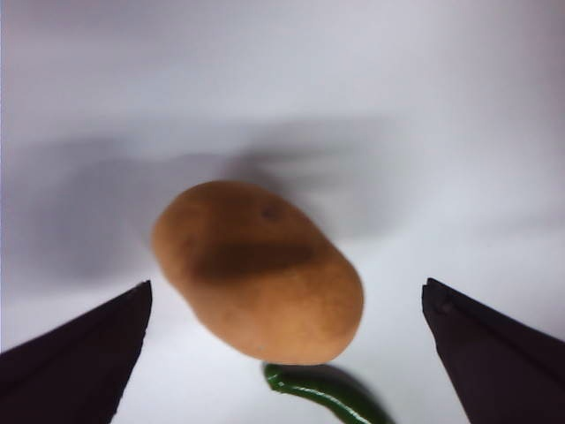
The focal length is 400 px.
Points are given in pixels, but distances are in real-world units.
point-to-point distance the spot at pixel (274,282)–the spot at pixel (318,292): 18 mm
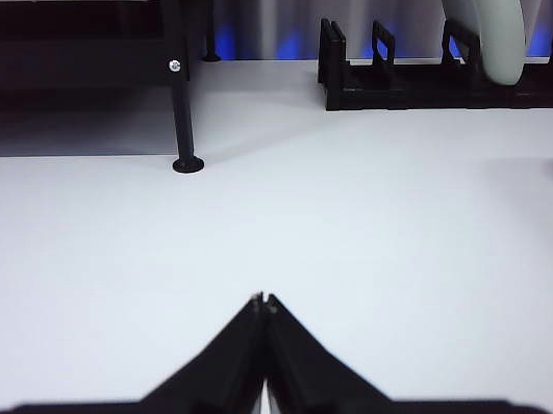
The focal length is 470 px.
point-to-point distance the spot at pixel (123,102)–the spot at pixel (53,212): 237 mm
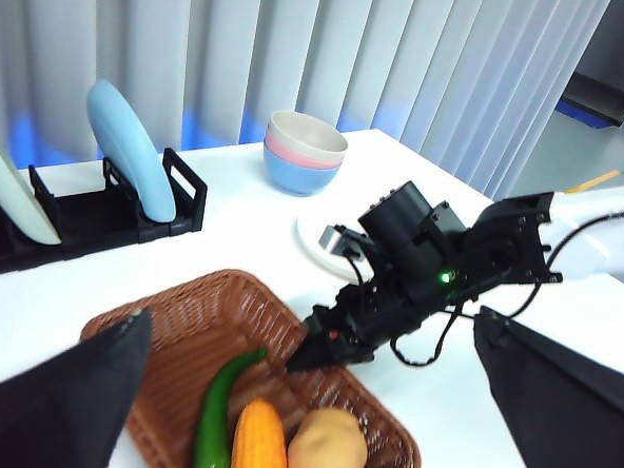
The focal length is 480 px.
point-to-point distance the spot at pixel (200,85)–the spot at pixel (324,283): 453 mm
